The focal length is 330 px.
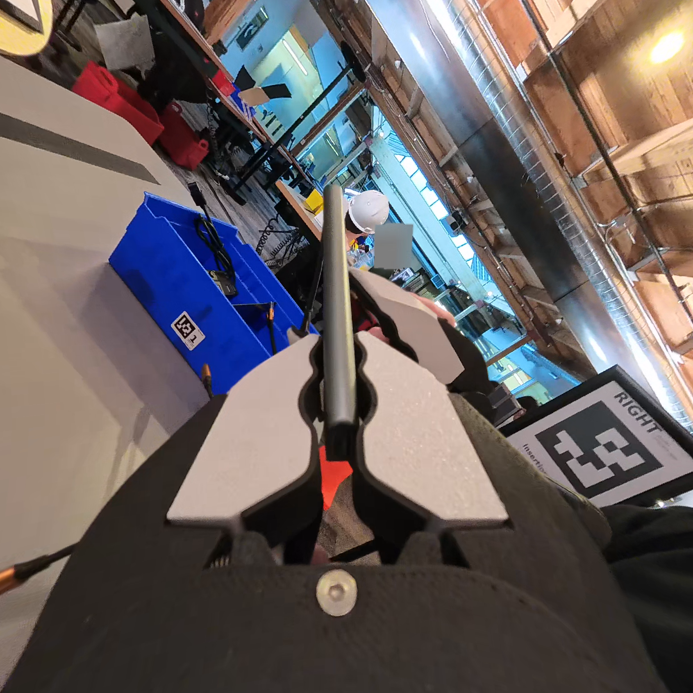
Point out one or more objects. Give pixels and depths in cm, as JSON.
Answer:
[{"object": "blue bin", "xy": [201, 302], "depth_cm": 38.4}, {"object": "grey table", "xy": [30, 353], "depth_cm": 26.4}, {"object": "slim dark grey USB hub", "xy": [336, 294], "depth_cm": 12.1}, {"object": "marker board", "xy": [597, 442], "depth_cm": 68.7}]

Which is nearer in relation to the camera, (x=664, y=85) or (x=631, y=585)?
(x=631, y=585)

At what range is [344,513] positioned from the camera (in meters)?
1.792

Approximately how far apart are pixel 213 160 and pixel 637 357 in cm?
544.4

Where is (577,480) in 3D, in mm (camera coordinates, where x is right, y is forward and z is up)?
(477, 680, -280)

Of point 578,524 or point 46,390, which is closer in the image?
point 578,524

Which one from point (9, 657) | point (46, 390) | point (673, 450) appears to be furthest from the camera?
point (673, 450)

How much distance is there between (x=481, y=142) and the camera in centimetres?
395.5

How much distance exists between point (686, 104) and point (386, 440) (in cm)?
423.7

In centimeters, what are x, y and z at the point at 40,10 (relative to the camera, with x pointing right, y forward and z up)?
(-21.3, 23.7, 23.2)

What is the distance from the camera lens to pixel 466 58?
3.317 m

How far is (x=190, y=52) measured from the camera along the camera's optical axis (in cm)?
229.0

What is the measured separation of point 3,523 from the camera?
0.617 feet

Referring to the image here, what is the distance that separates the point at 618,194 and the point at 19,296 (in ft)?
16.523

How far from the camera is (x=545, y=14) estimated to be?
330.2cm

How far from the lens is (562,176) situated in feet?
11.558

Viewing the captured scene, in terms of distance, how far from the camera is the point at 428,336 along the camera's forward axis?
0.181 meters

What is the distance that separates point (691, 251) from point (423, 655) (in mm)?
5115
